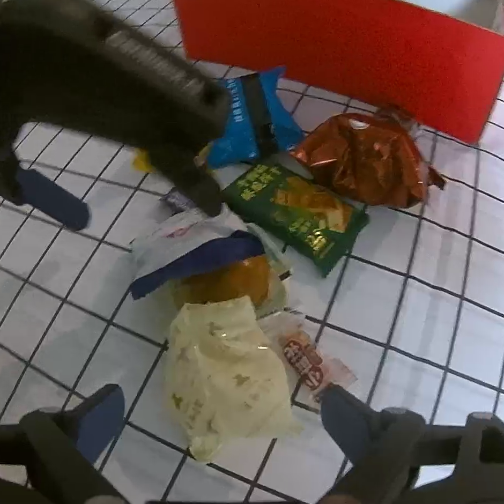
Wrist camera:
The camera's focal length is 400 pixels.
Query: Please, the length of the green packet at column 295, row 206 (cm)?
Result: 8.3 centimeters.
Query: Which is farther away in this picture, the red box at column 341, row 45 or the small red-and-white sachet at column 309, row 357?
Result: The red box.
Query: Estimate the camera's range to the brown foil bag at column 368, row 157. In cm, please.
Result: 20.9 centimeters.
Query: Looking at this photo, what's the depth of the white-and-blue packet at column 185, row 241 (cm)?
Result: 18.7 centimeters.
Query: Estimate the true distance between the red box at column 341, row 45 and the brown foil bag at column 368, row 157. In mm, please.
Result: 112 millimeters.
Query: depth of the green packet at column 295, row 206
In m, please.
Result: 0.233 meters.
